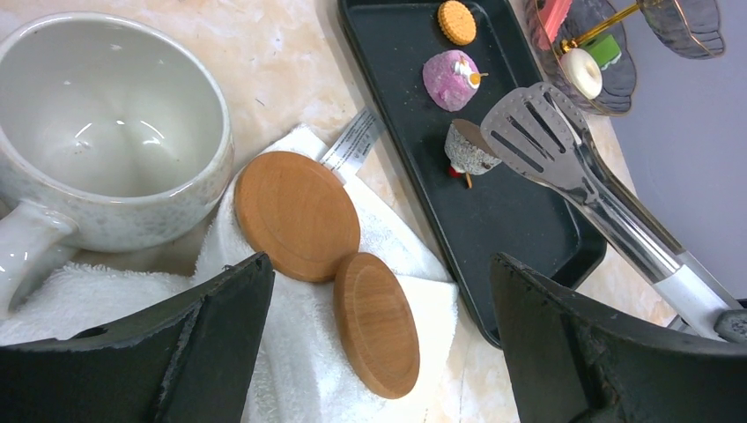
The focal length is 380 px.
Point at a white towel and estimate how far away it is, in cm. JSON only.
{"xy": [306, 388], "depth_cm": 16.8}
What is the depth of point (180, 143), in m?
0.216
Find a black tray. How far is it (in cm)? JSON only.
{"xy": [506, 216], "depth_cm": 38.6}
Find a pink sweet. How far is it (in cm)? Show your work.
Pixel: (449, 90)
Endpoints: (430, 58), (471, 98)
Size in the image = √((471 − 430)² + (98 − 58)²) = 57 px
Actual size ≈ 5.4 cm
Distance = focal length × actual size ÷ size in the image = 380 × 5.4 ÷ 57 = 36.0 cm
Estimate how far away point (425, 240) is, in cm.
32.1
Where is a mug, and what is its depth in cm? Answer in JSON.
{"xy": [117, 143], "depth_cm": 20.8}
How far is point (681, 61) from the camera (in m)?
0.536
